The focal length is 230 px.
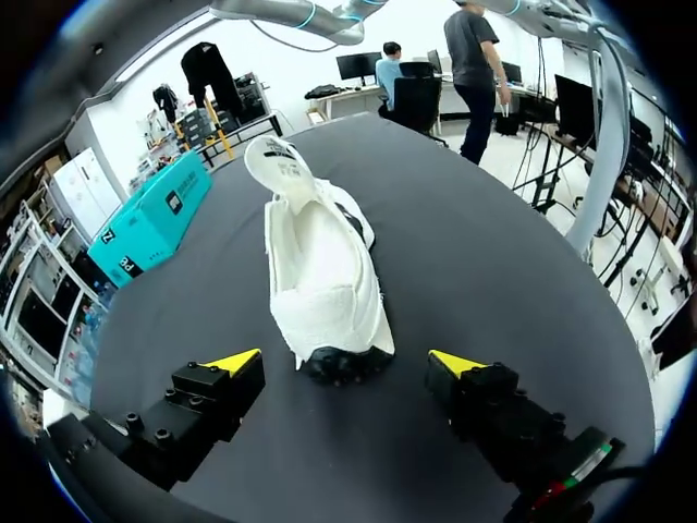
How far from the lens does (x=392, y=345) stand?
0.657 ft

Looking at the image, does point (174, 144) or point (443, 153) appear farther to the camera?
point (174, 144)

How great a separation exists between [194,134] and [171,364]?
116.24 inches

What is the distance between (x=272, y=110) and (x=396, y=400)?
3.318 meters

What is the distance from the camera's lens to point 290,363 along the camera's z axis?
8.37 inches

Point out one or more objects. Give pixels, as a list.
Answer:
- shoe (320, 278)

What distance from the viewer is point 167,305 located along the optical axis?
311 mm

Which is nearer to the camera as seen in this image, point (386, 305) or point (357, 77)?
point (386, 305)

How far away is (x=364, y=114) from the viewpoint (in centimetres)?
83.7

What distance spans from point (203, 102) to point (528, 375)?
2448 millimetres

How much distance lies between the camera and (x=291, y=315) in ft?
0.418

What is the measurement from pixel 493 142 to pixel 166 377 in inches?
136.79

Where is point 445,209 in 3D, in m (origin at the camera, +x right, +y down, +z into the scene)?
(0.148, -0.085, 0.312)

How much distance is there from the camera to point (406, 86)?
1451mm

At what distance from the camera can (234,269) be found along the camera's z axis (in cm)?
32.8

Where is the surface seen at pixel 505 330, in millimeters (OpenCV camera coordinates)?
(157, 62, 181)

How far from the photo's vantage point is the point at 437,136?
2.490 m

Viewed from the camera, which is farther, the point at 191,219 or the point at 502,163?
the point at 502,163
